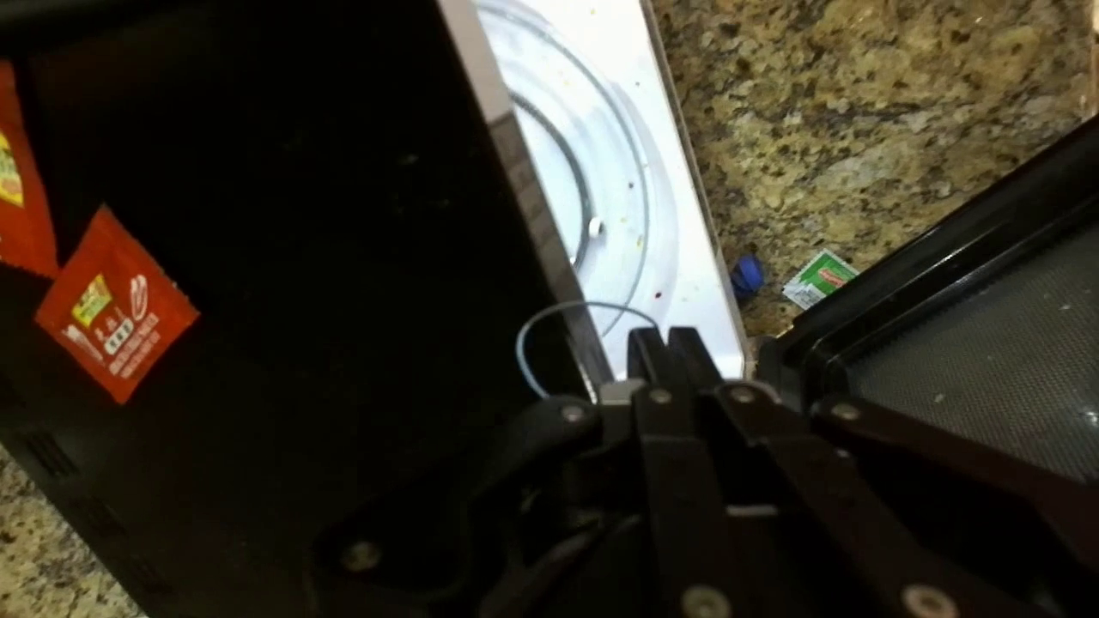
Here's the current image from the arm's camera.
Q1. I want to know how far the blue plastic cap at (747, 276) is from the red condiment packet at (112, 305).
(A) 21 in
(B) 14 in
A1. B

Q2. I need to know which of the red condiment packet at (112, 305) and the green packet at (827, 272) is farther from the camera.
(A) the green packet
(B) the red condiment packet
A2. A

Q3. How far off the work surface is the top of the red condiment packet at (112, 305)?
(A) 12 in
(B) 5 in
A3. A

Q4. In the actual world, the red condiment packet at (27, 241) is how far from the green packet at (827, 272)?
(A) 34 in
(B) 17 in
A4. B

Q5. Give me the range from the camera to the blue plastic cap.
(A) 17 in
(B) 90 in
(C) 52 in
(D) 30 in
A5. A

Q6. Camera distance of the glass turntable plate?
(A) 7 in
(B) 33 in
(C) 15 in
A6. C

